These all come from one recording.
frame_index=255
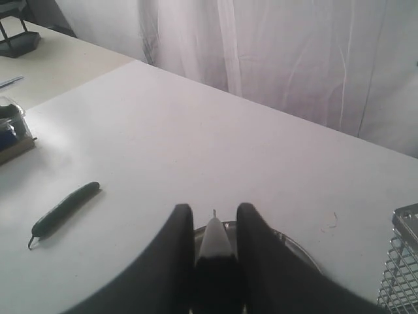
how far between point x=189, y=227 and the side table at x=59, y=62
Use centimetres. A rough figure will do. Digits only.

135

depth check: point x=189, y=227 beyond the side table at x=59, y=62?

no

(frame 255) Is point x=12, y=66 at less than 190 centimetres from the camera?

yes

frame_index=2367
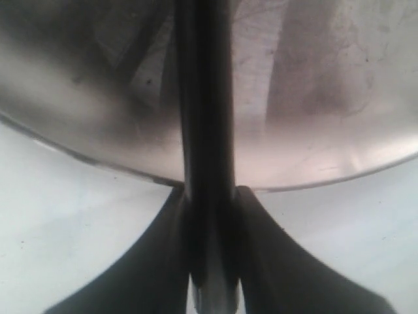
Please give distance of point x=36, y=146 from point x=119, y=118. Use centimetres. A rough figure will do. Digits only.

3

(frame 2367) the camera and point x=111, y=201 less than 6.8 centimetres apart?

no

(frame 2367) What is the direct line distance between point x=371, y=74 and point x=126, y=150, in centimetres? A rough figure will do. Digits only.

9

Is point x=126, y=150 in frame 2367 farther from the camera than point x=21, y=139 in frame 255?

no

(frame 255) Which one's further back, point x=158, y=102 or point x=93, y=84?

point x=93, y=84

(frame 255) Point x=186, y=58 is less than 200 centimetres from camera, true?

yes

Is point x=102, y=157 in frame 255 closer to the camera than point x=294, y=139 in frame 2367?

no

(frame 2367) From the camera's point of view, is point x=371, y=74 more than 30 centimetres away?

no

